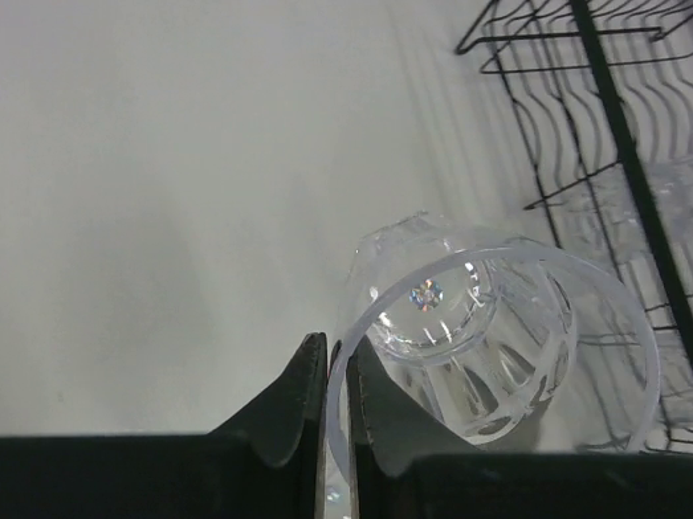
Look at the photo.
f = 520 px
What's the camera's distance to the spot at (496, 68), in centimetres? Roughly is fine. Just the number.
52
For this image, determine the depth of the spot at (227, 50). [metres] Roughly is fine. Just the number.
0.43
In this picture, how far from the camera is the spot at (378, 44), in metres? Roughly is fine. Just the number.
0.48
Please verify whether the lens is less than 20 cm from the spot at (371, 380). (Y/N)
Y
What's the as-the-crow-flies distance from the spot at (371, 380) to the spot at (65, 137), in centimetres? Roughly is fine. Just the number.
36
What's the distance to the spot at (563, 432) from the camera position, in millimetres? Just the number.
443
